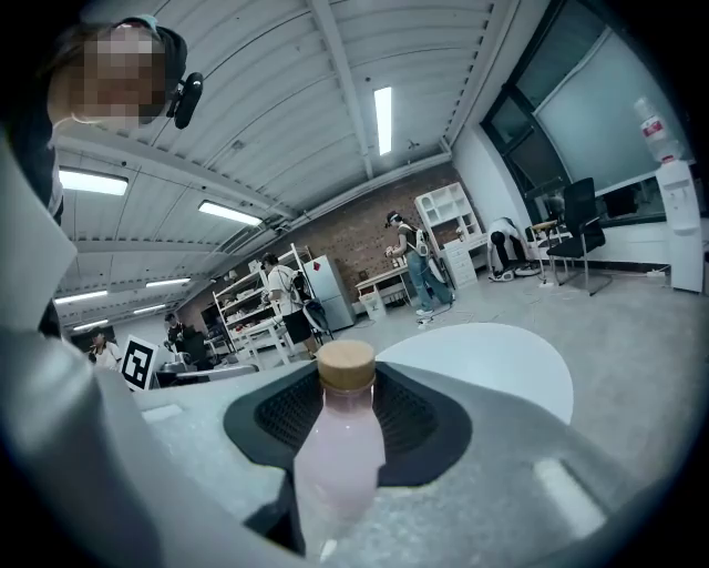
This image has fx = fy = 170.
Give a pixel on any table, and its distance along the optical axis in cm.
(487,359), 30 centimetres

